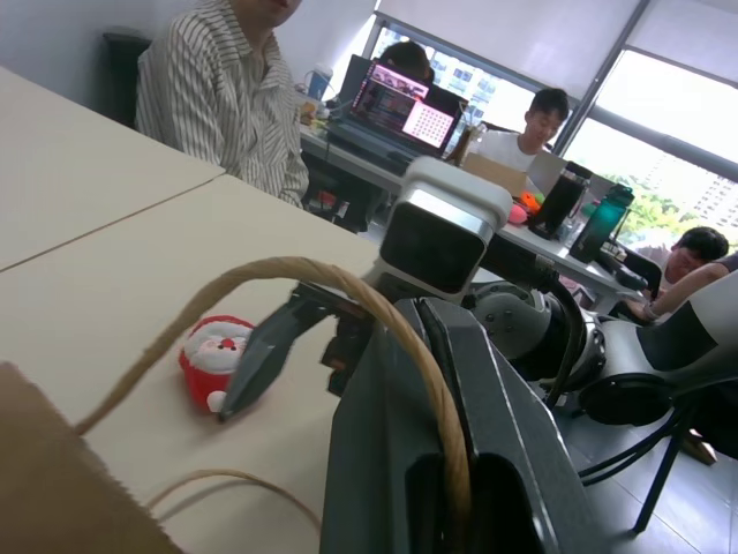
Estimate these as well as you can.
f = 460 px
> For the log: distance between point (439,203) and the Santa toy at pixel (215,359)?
Estimated: 19.5 centimeters.
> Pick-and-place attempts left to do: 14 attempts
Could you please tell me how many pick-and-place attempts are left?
14 attempts
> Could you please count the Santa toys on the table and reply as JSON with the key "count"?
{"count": 1}
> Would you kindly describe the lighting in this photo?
Bright daylight from the windows
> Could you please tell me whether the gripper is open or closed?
The gripper appears to be open.
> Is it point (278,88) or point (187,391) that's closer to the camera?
Point (187,391) sits closer.
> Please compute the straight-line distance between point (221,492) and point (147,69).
Roughly 107.7 centimeters.
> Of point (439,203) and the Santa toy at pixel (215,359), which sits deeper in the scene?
Farther: the Santa toy at pixel (215,359)
